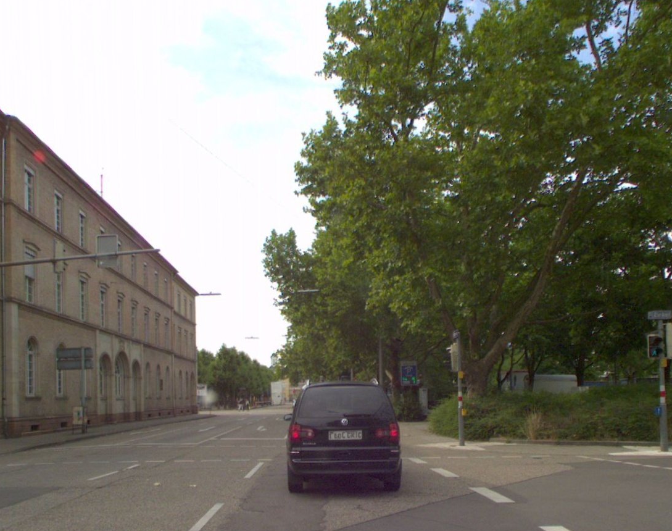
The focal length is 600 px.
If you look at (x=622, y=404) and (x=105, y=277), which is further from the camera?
(x=105, y=277)

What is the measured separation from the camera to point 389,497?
818cm

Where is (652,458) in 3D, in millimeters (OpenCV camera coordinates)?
(7203, 4344, 13454)

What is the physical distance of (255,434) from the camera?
82.4 ft

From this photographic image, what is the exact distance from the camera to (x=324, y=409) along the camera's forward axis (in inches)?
325

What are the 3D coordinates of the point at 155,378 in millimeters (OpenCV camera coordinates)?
(-14873, 9028, 47700)

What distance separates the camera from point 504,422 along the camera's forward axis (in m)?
18.8

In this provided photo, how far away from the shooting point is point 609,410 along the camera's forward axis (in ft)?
55.4

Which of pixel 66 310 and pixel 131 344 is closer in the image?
pixel 66 310

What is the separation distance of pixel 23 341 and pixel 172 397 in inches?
1114

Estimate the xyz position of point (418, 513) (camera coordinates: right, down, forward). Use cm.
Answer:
(102, 300, 702)

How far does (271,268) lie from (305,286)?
10.1 feet

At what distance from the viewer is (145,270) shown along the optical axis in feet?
157

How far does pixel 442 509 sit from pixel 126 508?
4.26m

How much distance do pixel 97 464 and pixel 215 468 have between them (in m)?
3.47

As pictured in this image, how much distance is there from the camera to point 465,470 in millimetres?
11376

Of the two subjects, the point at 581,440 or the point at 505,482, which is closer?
the point at 505,482

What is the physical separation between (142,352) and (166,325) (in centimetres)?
944

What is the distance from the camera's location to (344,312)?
35407mm

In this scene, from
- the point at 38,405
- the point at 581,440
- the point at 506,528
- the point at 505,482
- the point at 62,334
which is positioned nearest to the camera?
the point at 506,528

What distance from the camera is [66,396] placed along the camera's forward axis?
1185 inches

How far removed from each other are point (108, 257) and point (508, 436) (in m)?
13.1

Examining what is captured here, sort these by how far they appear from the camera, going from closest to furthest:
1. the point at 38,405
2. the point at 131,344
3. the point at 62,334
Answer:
the point at 38,405 < the point at 62,334 < the point at 131,344
